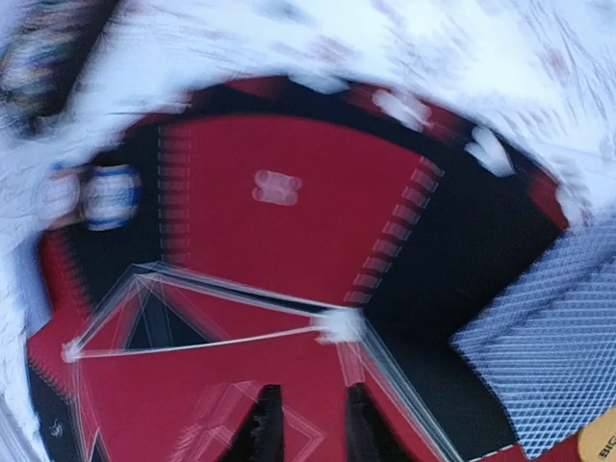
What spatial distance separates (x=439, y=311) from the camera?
11.7 centimetres

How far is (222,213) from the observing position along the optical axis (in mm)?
148

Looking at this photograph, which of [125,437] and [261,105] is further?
[125,437]

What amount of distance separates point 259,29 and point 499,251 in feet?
0.517

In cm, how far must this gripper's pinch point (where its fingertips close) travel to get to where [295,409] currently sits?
4.8

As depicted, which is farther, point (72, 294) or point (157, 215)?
point (72, 294)

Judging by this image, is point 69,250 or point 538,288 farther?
point 69,250

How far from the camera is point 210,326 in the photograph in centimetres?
14.7

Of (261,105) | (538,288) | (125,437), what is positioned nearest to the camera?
(538,288)

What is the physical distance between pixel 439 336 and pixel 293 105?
116mm

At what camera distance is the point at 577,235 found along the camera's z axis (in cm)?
9.7

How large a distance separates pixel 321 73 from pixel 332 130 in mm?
30

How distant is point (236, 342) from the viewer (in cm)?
14.2

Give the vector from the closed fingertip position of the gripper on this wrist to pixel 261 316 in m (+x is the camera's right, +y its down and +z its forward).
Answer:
(-0.022, -0.014, 0.046)

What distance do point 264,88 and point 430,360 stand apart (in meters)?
0.141

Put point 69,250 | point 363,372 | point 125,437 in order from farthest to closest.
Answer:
point 69,250 → point 125,437 → point 363,372

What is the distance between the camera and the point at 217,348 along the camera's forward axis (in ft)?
0.477

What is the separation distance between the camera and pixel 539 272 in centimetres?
10.2

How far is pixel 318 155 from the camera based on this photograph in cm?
13.6

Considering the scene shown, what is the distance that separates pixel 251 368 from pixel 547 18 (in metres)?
0.219

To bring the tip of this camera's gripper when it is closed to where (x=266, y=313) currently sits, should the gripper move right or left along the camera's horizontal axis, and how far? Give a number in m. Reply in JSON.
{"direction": "left", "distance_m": 0.020}

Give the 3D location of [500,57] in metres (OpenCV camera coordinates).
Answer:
(0.084, -0.076, 0.114)

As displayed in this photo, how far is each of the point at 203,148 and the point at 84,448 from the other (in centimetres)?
25.9

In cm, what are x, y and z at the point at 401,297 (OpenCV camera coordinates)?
(3.6, 2.7, 12.2)

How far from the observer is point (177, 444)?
0.152 m

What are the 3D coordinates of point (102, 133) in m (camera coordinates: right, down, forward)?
(-0.141, -0.065, 0.186)

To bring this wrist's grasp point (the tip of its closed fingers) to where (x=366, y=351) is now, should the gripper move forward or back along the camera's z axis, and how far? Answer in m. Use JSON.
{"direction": "forward", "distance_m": 0.031}
